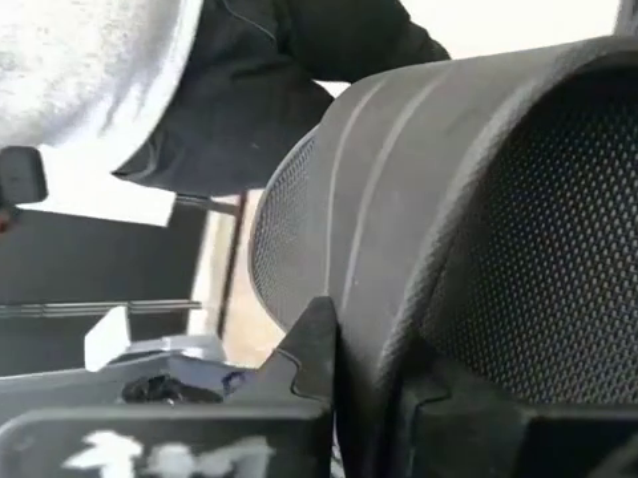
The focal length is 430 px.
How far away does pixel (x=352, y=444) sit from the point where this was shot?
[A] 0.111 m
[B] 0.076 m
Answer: B
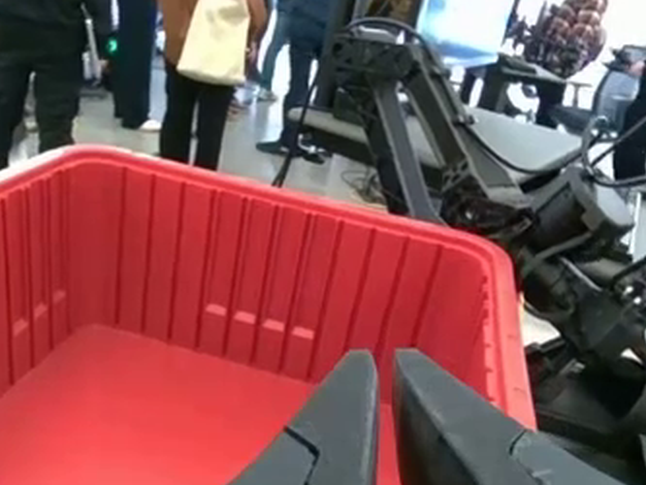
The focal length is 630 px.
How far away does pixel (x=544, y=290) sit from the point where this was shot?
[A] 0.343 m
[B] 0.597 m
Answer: B
